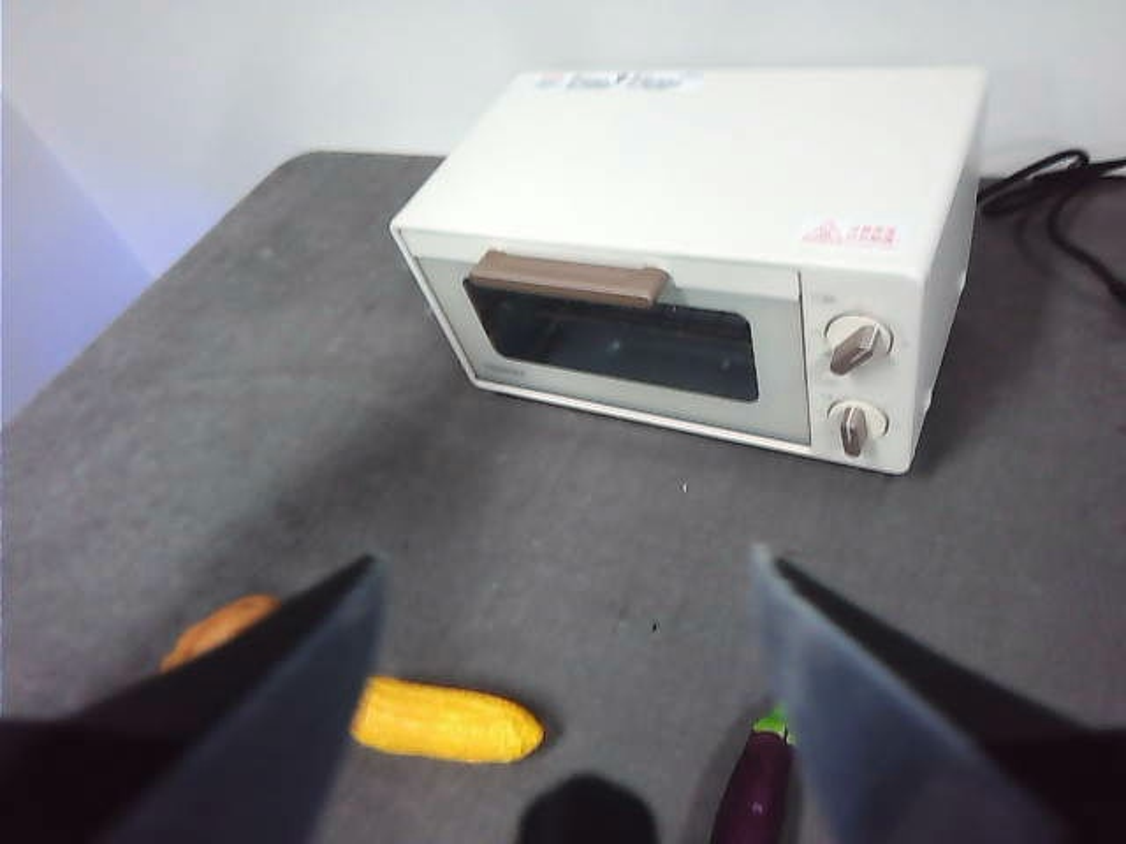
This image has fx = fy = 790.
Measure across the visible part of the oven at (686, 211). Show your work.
Real size ≈ 26.3 cm
Opposite edges: (643, 422), (715, 70)
Size in the image = √((715 − 643)² + (422 − 70)²) = 359 px
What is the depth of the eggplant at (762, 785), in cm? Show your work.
Real size ≈ 3.2 cm
Opposite edges: (730, 778), (788, 792)
Size in the image = √((788 − 730)² + (792 − 778)²) = 60 px
Depth = focal length × real size / size in the image = 790 × 3.2 / 60 = 42.1 cm
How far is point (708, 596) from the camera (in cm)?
54.0
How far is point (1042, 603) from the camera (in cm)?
48.4
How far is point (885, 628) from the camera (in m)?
0.102
